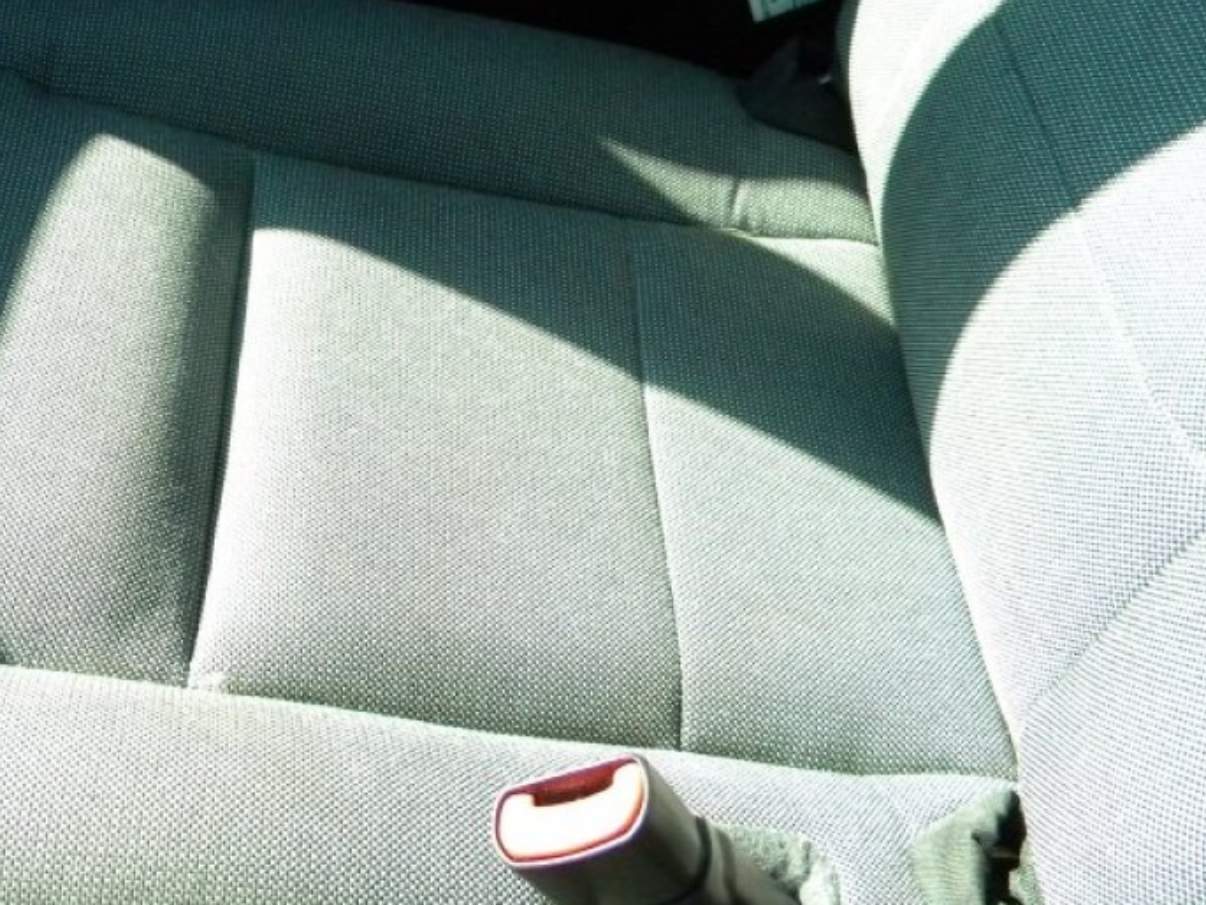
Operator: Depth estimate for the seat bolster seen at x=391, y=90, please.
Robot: roughly 101.3 centimeters
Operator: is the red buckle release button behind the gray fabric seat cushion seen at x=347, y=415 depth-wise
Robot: no
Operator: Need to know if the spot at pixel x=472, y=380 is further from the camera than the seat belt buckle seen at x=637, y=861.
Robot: yes
